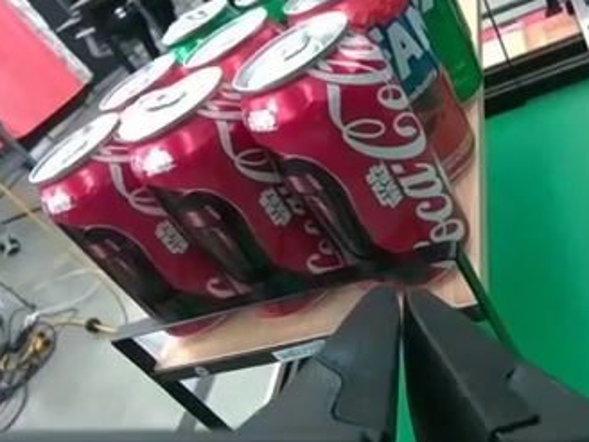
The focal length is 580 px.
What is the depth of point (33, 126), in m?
4.775
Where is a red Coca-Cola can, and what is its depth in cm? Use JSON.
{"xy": [99, 203], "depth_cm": 27.6}
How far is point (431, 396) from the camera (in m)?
0.081
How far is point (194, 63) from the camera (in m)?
0.302
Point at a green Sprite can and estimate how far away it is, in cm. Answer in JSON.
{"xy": [219, 8], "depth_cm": 38.3}
